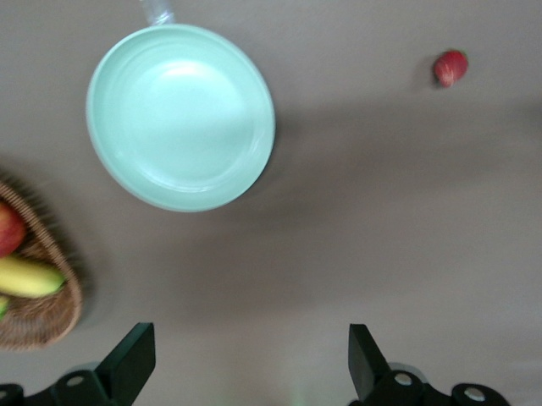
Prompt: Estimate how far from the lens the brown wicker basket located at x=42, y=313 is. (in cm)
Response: Depth: 46.8 cm.

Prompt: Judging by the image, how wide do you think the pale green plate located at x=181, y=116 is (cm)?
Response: 19.8 cm or so.

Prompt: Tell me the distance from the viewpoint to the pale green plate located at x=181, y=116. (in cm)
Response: Close to 36.8 cm.

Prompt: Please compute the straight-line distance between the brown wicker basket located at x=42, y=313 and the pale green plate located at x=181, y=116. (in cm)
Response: The distance is about 35.7 cm.

